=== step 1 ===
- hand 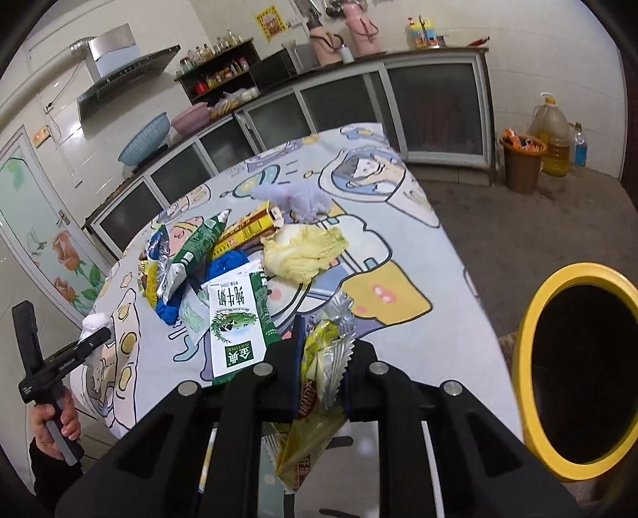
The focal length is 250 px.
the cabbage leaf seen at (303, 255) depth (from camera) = 0.277 meters
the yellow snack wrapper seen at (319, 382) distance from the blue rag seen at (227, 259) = 0.256 meters
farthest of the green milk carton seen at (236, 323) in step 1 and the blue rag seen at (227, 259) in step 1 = the blue rag
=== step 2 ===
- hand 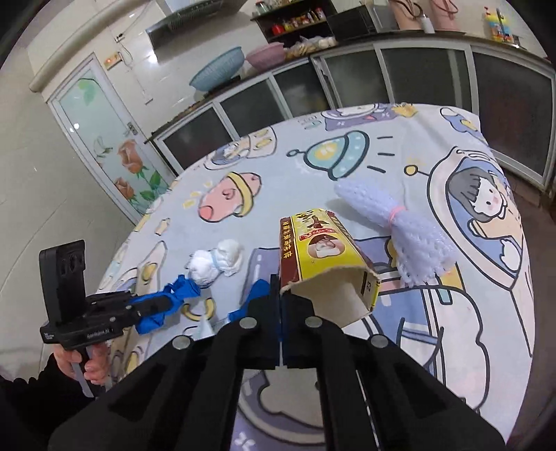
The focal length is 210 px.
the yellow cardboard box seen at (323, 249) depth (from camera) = 0.123 meters
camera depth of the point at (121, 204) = 1.808 meters
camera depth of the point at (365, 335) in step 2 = 0.155 meters
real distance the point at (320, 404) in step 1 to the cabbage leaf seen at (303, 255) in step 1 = 0.203 meters
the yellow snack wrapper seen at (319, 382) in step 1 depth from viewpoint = 0.087 meters
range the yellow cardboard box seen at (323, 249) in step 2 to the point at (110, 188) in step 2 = 2.374 meters
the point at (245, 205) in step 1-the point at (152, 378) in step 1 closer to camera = the point at (152, 378) in step 1
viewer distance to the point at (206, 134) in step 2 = 1.384 meters
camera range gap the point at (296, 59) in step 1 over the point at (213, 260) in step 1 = 0.946 meters
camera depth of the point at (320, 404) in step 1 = 0.084 meters
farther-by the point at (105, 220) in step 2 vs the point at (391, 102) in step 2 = 0.510 meters
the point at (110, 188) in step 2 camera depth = 1.678 meters
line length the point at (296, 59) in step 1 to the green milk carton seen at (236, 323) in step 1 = 1.808 meters
